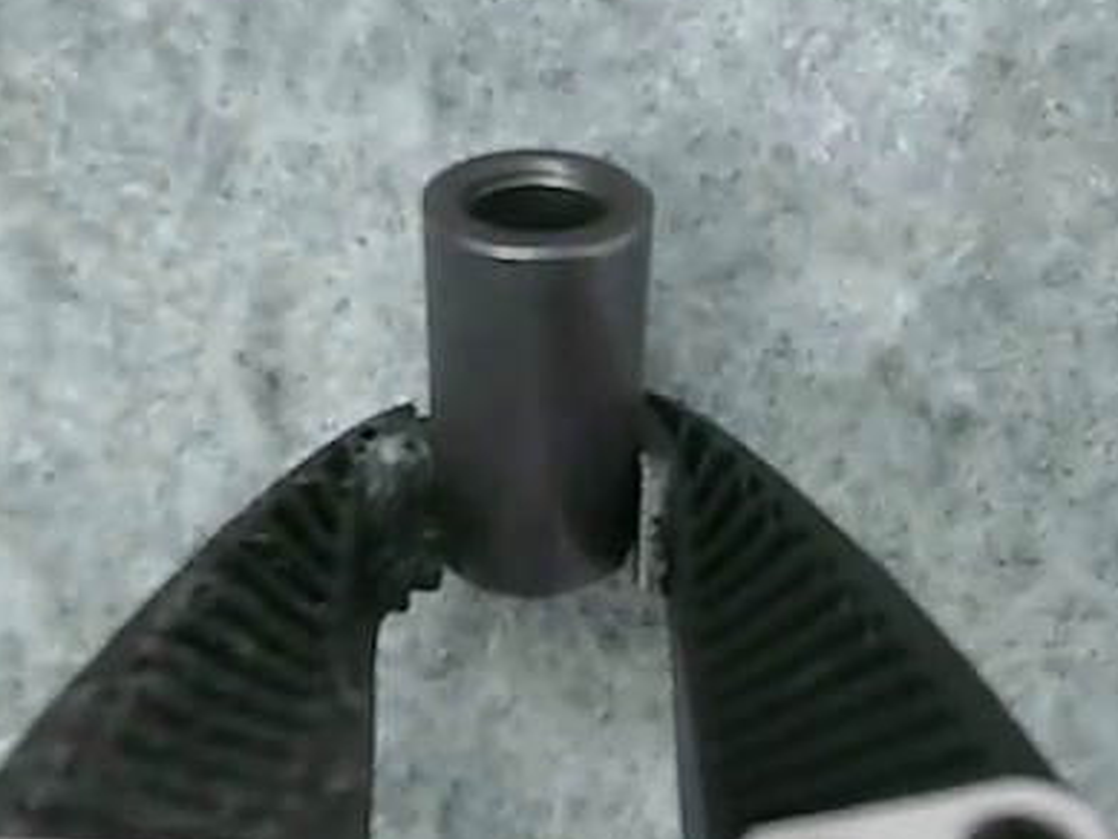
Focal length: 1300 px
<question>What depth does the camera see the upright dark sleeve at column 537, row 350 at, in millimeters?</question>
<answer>About 108 mm from the camera.</answer>
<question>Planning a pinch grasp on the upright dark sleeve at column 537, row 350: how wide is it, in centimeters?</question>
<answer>About 2 cm across.</answer>
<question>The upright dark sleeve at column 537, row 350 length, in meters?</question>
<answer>0.04 m end to end.</answer>
